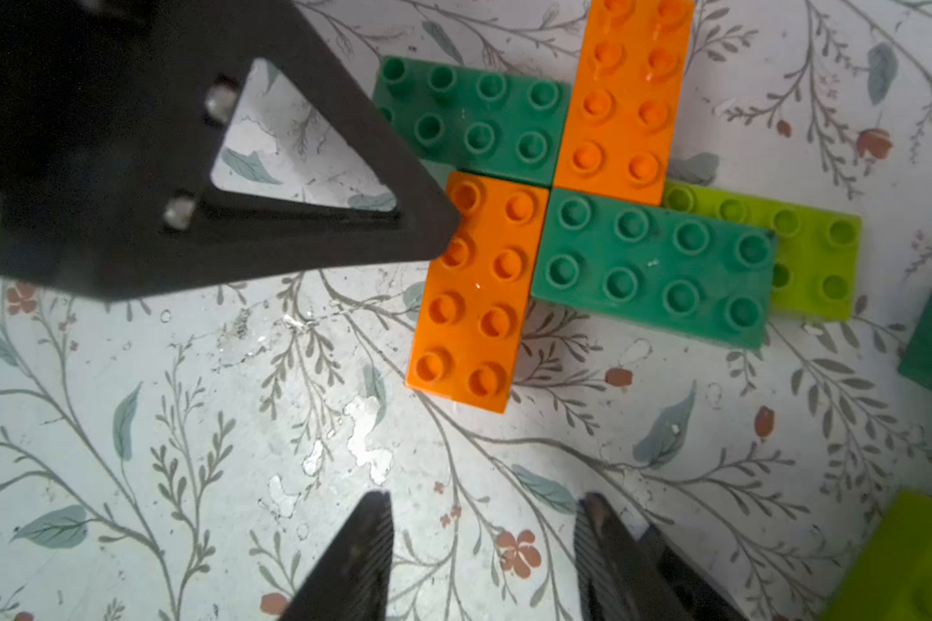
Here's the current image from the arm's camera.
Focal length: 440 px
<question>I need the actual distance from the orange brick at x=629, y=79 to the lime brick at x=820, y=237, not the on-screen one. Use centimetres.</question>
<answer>They're about 7.8 cm apart.</answer>
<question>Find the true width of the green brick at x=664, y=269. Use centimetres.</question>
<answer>Around 3.3 cm, I'd say.</answer>
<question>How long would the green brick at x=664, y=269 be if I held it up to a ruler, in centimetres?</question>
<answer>I'd put the green brick at x=664, y=269 at 6.7 cm.</answer>
